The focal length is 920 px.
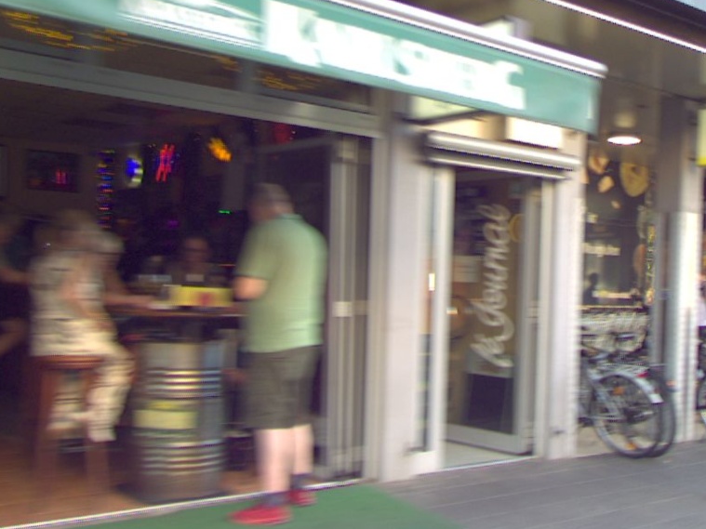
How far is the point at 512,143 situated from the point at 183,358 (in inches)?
109

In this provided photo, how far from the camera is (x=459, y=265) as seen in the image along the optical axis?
7950 mm

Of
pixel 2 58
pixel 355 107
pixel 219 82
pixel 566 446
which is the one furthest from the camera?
pixel 566 446

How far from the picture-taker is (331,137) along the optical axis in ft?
19.9

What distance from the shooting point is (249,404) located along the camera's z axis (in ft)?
17.0

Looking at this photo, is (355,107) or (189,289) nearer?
(189,289)

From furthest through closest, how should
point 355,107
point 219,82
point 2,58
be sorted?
point 355,107 → point 219,82 → point 2,58

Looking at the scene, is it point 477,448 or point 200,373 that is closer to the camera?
point 200,373

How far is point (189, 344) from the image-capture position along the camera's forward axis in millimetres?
5444

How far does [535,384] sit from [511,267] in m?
0.96

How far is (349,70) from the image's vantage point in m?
3.76

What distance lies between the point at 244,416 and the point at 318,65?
2.21 m

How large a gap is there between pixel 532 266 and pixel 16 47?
4017 mm

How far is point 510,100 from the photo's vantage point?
14.0 feet

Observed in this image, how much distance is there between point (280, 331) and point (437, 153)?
1819 mm

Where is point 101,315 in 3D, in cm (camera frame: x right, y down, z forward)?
(-141, 28, 532)

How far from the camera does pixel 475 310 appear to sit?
7.89 m

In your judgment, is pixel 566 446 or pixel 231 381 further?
pixel 566 446

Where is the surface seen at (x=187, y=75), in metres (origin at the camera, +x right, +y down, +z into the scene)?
(-0.92, -1.01, 5.29)

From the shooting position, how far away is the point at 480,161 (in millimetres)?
6442

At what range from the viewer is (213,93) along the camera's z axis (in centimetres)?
540

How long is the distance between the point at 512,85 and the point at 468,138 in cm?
198

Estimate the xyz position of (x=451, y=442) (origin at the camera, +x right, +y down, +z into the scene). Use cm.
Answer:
(81, 141, 751)
